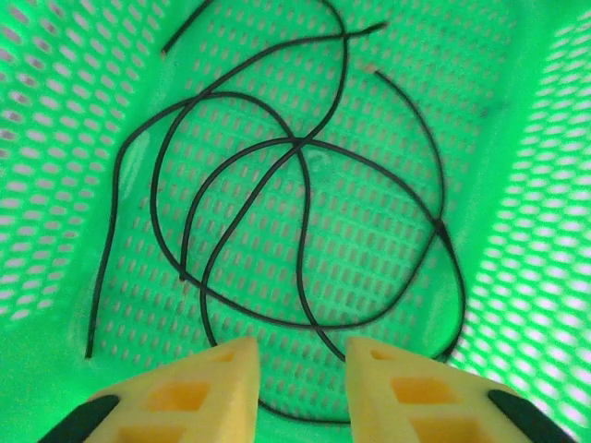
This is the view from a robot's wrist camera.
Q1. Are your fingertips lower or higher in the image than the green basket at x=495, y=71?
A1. lower

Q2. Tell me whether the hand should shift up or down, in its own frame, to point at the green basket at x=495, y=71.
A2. up

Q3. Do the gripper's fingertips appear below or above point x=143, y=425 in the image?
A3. above

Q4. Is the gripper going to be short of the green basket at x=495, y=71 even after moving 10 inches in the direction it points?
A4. nope

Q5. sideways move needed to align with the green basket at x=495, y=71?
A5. right 0.115 metres

